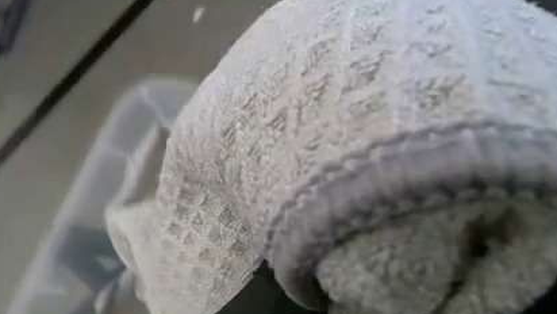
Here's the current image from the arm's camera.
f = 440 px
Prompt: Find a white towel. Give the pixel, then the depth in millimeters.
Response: x=394, y=287, 56 millimeters

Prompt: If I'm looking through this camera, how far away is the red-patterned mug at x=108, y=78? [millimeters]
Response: There isn't a red-patterned mug in this view.

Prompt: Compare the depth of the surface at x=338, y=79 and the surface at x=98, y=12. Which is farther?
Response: The surface at x=98, y=12

